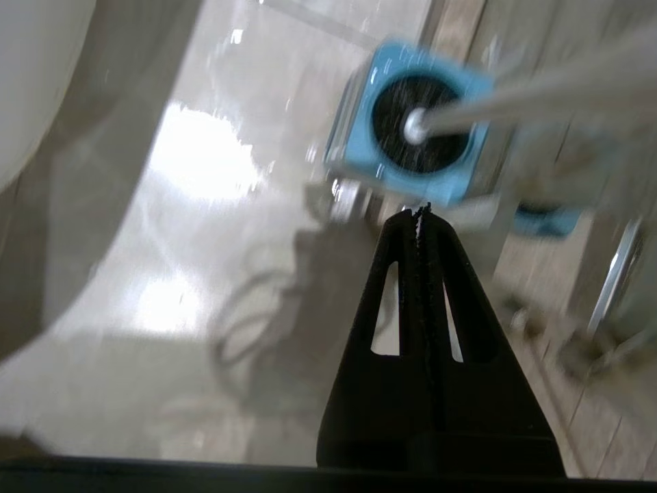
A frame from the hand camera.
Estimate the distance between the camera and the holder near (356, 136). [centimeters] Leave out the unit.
32.1

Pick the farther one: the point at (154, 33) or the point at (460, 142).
point at (154, 33)

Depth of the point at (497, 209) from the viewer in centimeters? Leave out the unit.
30.7

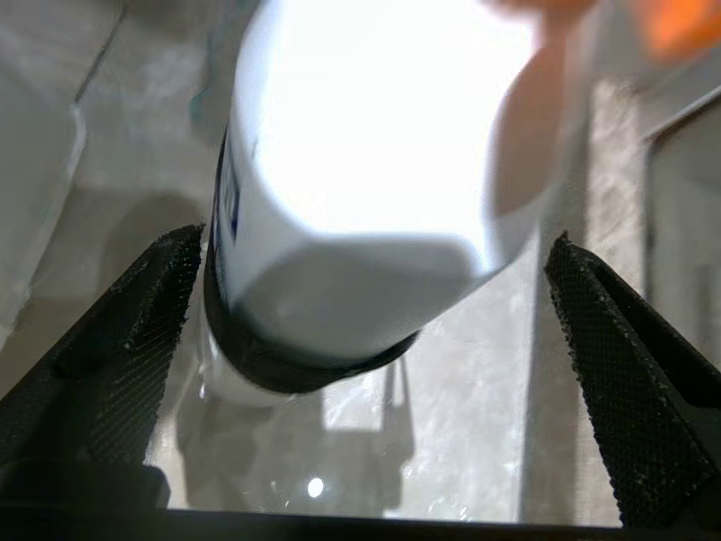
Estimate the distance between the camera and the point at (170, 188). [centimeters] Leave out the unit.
30.1

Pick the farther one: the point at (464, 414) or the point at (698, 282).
point at (698, 282)

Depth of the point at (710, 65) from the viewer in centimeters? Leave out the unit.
32.4

